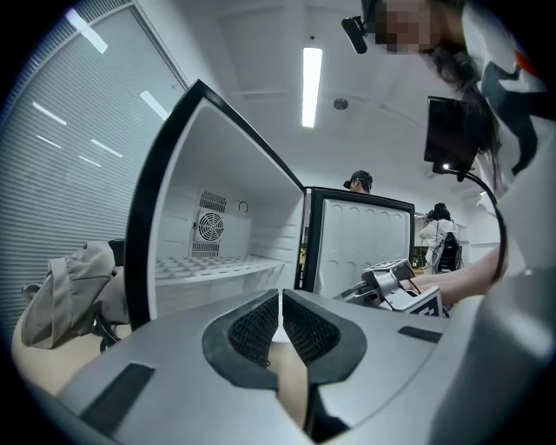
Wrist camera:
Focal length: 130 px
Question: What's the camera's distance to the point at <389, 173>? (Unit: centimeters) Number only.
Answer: 242.2

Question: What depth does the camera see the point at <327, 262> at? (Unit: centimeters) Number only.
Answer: 37.4

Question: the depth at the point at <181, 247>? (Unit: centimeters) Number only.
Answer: 27.8

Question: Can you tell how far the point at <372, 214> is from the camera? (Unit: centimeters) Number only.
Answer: 37.9

